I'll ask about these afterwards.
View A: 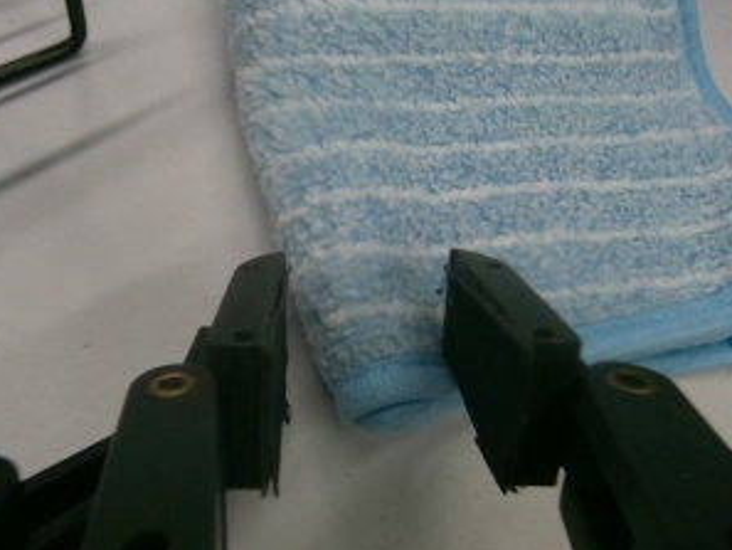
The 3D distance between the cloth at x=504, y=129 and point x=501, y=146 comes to 0.6 cm.
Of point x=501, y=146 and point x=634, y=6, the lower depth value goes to point x=501, y=146.
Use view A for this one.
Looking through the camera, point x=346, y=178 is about 11.6 cm away.
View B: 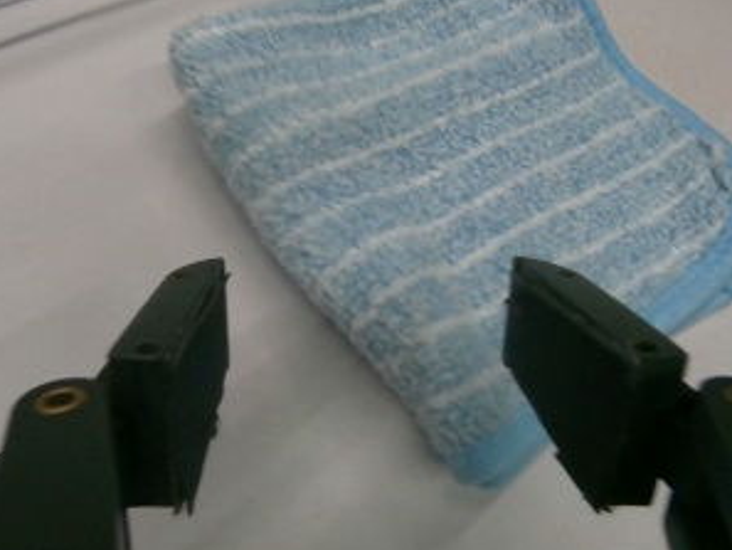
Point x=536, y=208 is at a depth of 15.3 cm.
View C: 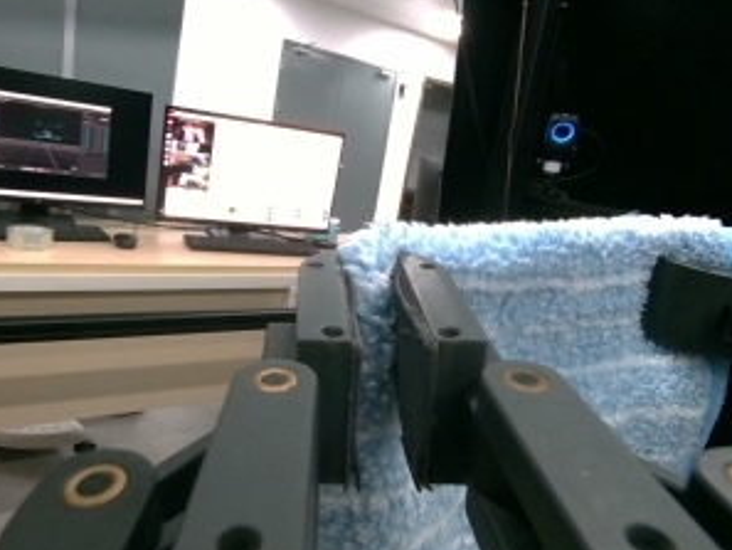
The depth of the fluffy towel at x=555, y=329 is 14.4 cm.
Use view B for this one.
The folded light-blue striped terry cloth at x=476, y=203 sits 14.9 cm from the camera.
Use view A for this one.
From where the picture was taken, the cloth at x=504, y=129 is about 13.7 cm away.
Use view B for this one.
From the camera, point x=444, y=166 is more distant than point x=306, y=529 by 2.9 cm.
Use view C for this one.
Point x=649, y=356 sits 16.2 cm from the camera.
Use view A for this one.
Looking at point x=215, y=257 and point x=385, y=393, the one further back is point x=215, y=257.
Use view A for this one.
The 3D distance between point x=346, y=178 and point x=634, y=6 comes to 11.0 cm.
